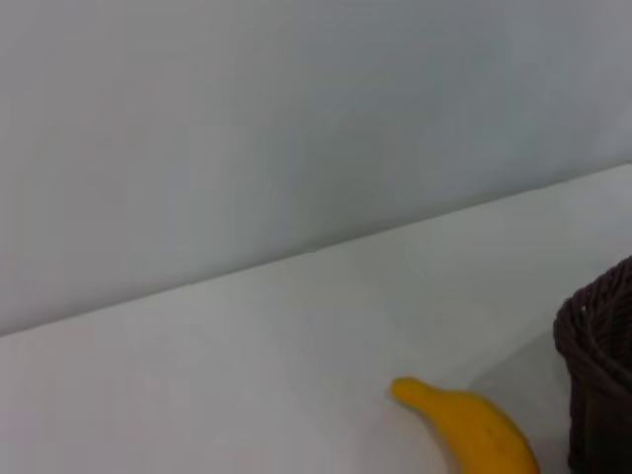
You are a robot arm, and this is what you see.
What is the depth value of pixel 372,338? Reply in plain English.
Depth: 0.415m.

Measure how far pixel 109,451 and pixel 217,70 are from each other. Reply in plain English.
0.234m or so.

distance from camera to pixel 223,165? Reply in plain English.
Roughly 0.419m.

